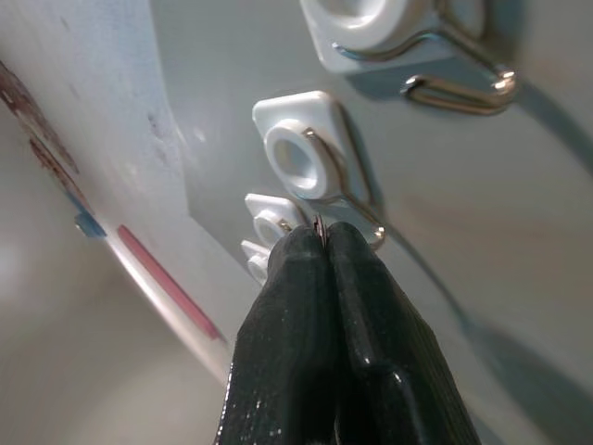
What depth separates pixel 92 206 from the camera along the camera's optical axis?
91.8 centimetres

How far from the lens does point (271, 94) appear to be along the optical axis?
127 mm

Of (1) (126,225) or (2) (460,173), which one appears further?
(1) (126,225)

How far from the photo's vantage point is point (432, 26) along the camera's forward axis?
68 millimetres

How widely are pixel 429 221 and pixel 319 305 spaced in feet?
0.18

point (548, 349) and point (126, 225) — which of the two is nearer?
point (548, 349)

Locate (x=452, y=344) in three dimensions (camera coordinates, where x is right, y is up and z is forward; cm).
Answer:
(5.6, -4.4, 13.3)

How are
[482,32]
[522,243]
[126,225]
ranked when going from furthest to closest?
[126,225], [522,243], [482,32]

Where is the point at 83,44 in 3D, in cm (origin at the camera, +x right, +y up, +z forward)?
(-15.4, 12.8, 27.0)

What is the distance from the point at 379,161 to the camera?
108mm

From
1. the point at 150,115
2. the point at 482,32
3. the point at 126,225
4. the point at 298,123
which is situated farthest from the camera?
the point at 126,225

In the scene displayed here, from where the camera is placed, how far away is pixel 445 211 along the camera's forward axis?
10.0 cm

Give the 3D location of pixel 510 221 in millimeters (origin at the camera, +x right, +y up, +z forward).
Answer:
(50, 0, 87)

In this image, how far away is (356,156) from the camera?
113mm

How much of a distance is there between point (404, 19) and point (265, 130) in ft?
0.24

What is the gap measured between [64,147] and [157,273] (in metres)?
0.30

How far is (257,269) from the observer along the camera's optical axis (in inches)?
9.14

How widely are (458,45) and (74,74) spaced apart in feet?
1.21

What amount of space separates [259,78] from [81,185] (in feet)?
2.83

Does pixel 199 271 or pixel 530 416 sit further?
pixel 199 271

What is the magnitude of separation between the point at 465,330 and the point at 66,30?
0.33m

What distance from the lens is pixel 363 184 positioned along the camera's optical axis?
0.12 metres

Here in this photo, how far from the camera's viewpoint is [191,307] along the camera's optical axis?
2.284ft
